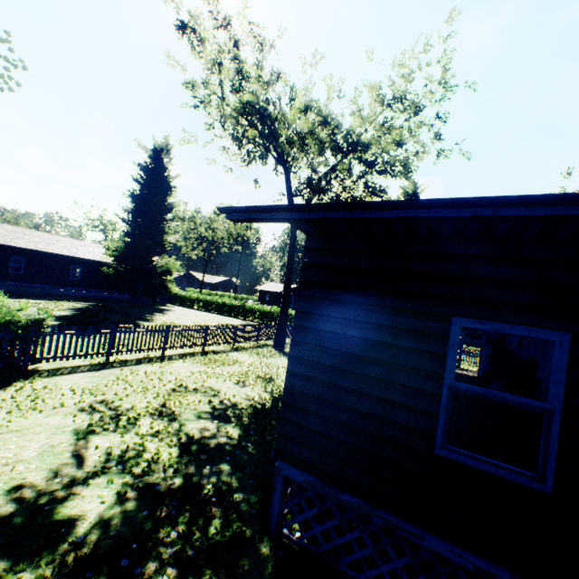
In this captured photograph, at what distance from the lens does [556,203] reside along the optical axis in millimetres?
2057

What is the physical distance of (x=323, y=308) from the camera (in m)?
4.20

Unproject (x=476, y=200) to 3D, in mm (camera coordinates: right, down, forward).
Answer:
(1457, -695, 2258)

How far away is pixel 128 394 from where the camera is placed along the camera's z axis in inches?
328

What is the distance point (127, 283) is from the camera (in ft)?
105

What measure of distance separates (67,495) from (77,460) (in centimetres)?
96

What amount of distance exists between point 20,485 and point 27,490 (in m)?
0.21

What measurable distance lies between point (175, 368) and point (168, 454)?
20.3 ft

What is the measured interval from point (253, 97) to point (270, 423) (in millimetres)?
18970

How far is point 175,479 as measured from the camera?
5.16 meters

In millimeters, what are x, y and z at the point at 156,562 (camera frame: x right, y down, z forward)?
(-1646, 3388, 3596)

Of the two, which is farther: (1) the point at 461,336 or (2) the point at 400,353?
(1) the point at 461,336

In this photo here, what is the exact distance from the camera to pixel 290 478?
4082mm

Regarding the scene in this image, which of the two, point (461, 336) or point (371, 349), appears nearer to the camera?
point (371, 349)

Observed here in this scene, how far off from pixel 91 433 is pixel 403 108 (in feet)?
72.3

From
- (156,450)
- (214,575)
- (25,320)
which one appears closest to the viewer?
(214,575)

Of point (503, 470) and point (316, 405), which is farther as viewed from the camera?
point (316, 405)

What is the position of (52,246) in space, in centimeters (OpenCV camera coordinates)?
(-2496, -453, 3055)

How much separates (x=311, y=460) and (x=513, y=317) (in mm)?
3113

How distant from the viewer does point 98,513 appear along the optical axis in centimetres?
419

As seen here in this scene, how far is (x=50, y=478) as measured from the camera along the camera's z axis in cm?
473

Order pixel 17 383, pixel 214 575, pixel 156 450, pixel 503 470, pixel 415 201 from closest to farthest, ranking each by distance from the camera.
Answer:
1. pixel 415 201
2. pixel 503 470
3. pixel 214 575
4. pixel 156 450
5. pixel 17 383

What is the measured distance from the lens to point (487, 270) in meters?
3.28
